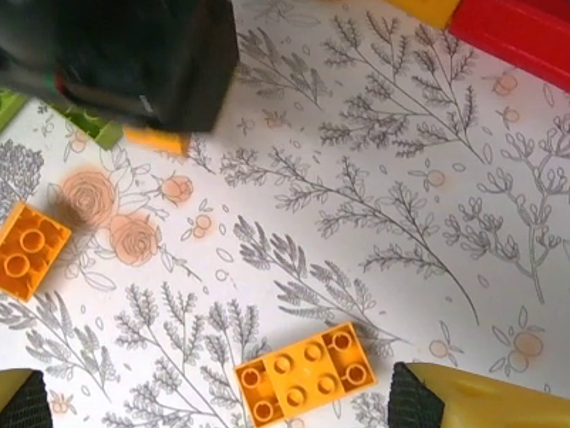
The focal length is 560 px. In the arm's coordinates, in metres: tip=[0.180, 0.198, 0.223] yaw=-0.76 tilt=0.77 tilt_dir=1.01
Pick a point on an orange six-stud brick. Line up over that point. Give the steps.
Orange six-stud brick: at (303, 374)
Spot straight below the gripper: (289, 370)
Offset right in the picture: about 0.007 m
Offset up in the picture: about -0.002 m
Picture right, in the arm's axes = (cos(yaw), sin(yaw)) = (cos(-0.76), sin(-0.76)) = (0.725, -0.689)
Picture up, in the arm's axes = (-sin(yaw), cos(yaw)) = (0.689, 0.725)
Move = offset right * picture right + offset up * picture up = 0.007 * (0.725, -0.689) + (-0.002) * (0.689, 0.725) = (0.004, -0.006) m
New position = tip + move = (0.180, 0.198) + (0.004, -0.006) = (0.184, 0.192) m
Length of the move = sqrt(0.004^2 + (-0.006)^2) = 0.007 m
Lined up before the move (within 0.02 m)? 0.007 < 0.02, so yes
